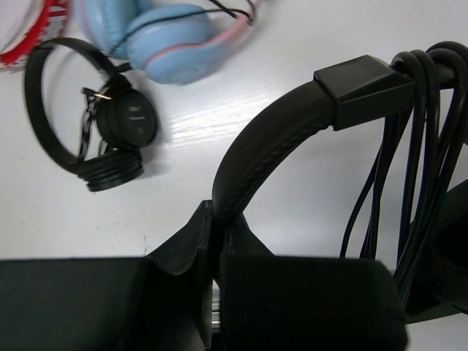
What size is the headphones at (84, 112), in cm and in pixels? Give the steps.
Real size ≈ 18.1 cm
Endpoints: (29, 56), (142, 172)
Size in the image = √((142 - 29)² + (172 - 56)²) = 162 px
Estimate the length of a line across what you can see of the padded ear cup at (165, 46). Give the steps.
Real size ≈ 8.7 cm
Endpoints: (128, 57), (214, 33)
Size in the image = √((214 - 128)² + (57 - 33)²) = 89 px
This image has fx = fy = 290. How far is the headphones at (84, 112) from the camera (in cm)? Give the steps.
Distance = focal length × real size / size in the image = 290 × 18.1 / 162 = 32.4 cm
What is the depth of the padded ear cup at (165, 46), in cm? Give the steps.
Distance = focal length × real size / size in the image = 290 × 8.7 / 89 = 28.3 cm
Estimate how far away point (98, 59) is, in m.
0.30
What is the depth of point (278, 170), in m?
0.34
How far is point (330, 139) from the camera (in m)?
0.32
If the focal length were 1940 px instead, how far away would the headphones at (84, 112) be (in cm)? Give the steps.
Distance = focal length × real size / size in the image = 1940 × 18.1 / 162 = 216.8 cm
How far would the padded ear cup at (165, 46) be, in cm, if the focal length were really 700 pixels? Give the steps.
Distance = focal length × real size / size in the image = 700 × 8.7 / 89 = 68.4 cm
